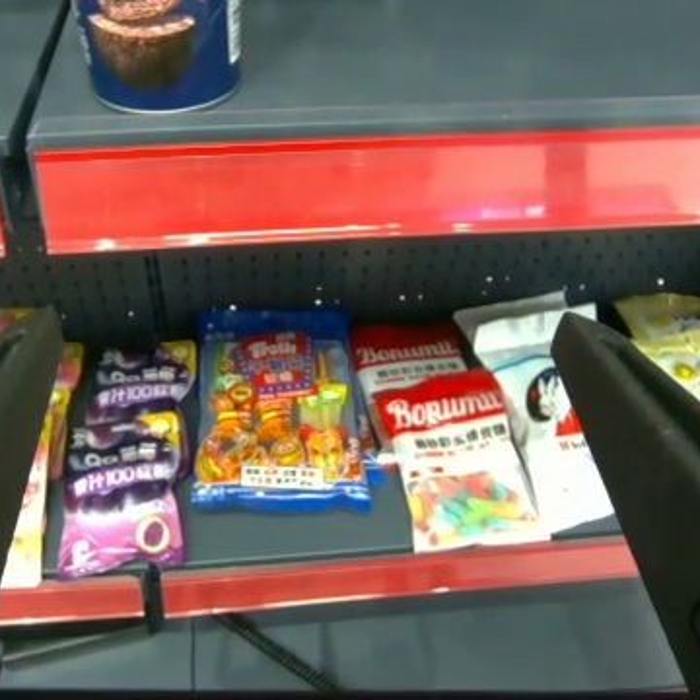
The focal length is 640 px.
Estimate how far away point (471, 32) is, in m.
0.313
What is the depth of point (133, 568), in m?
0.542
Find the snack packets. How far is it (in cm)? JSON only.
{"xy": [265, 407], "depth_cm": 62.0}
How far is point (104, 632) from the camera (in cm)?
87.4
